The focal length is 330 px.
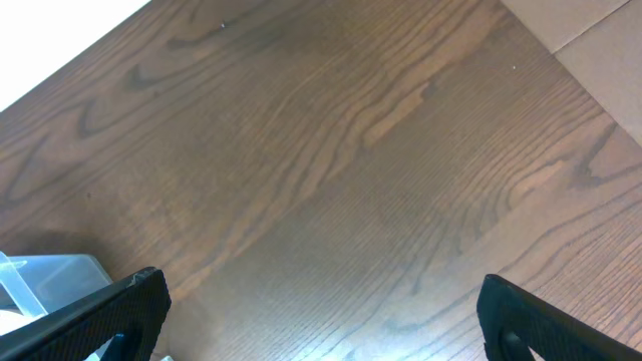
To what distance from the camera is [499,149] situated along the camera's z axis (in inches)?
16.48

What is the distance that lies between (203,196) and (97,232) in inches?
5.69

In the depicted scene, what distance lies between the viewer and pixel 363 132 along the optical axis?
1.392 feet

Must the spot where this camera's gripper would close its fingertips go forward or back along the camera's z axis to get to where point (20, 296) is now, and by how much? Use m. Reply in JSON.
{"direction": "forward", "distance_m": 0.183}

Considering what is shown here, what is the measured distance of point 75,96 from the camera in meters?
0.437

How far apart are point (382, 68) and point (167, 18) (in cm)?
30.5

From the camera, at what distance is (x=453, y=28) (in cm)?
43.7

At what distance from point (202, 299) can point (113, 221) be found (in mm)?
154

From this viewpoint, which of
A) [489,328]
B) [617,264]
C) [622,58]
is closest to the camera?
[489,328]

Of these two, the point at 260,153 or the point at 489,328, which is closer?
the point at 489,328

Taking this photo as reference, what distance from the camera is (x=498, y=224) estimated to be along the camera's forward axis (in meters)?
0.409

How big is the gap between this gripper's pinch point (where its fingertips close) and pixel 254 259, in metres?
0.332

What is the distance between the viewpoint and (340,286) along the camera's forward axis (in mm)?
404

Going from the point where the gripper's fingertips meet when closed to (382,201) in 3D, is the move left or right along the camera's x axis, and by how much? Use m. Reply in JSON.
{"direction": "right", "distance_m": 0.082}

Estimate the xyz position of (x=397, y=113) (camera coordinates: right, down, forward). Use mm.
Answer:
(104, -86, 426)

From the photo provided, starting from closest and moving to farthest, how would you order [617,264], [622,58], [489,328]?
[489,328], [617,264], [622,58]

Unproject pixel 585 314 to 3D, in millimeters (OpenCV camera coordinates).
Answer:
(328, 166, 396)

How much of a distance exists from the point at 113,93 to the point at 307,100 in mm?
263

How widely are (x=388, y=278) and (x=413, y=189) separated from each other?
0.382ft

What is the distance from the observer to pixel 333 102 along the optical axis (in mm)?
429

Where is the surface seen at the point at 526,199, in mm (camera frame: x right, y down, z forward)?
(265, 25, 411)

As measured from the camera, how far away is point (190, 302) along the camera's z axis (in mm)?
406

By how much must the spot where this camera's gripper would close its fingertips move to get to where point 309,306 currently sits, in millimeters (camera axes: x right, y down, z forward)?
(-10, 123, 308)

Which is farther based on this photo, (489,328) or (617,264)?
(617,264)

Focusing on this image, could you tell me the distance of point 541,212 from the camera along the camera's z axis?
16.11 inches

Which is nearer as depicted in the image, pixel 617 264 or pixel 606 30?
pixel 617 264

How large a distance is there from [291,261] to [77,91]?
36.9 cm
